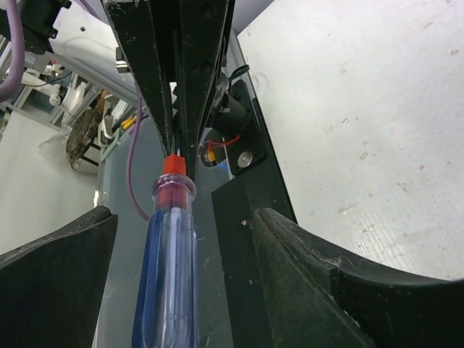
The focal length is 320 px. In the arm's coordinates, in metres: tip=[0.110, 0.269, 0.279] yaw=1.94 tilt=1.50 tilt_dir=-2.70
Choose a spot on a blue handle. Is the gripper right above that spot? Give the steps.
Blue handle: pixel (167, 268)
Spot straight below the gripper: (392, 299)
Gap right in the image: about 0.017 m (measured parallel to the ground, though from here the point appears left of the landing spot)
Gap up in the image: about -0.036 m (measured parallel to the ground, though from here the point appears above the landing spot)
Image right, in the arm's axes = (cos(yaw), sin(yaw)) = (cos(1.94), sin(1.94)) = (-0.361, 0.933)
Image up, in the arm's axes = (-sin(yaw), cos(yaw)) = (-0.933, -0.361)
Move = gap right * image right + gap up * image up = 0.017 * (-0.361, 0.933) + (-0.036) * (-0.933, -0.361) = (0.027, 0.029) m
Goal = tip + move = (0.110, 0.269) + (0.027, 0.029) = (0.137, 0.298) m
Distance to move = sqrt(0.027^2 + 0.029^2) = 0.040 m
Lined up (within 0.02 m)? 0.040 >= 0.02, so no
